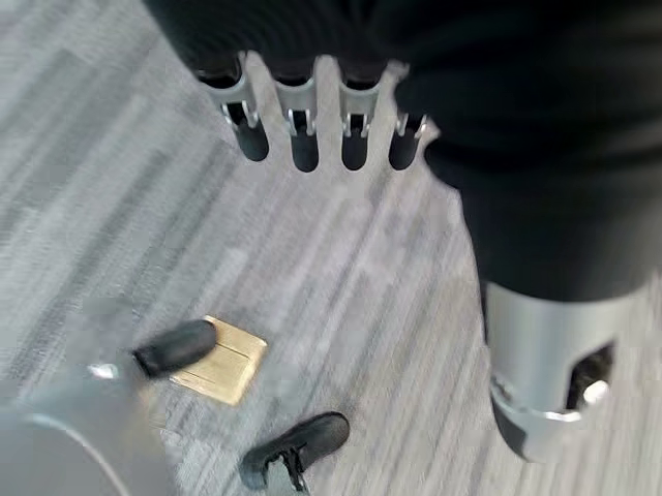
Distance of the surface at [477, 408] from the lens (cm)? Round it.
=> It's roughly 68 centimetres from the lens.
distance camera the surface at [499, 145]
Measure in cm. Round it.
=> Looks like 6 centimetres.
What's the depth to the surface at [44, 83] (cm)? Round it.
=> The camera is 56 centimetres from the surface at [44, 83].
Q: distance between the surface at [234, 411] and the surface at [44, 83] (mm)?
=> Looks like 658 millimetres.
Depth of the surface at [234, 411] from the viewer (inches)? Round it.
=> Its depth is about 22 inches.
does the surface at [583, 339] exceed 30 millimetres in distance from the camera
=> Yes
